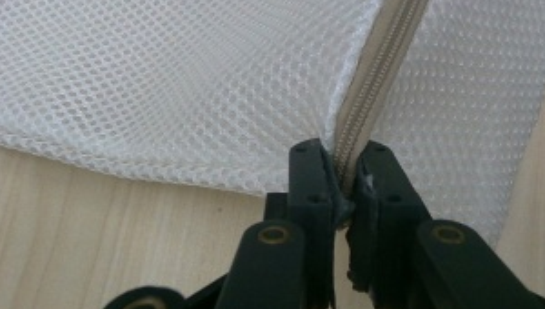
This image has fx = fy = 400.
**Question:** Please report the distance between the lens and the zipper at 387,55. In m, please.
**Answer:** ~0.093 meters

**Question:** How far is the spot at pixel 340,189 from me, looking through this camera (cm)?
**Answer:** ~9.6 centimeters

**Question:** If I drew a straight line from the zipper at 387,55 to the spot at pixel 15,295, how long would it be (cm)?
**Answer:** ~16.8 centimeters

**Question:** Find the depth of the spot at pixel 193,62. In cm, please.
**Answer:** ~17.6 centimeters

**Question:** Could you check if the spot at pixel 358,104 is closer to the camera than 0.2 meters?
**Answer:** Yes

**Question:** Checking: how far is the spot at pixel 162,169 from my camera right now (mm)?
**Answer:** ~156 millimeters

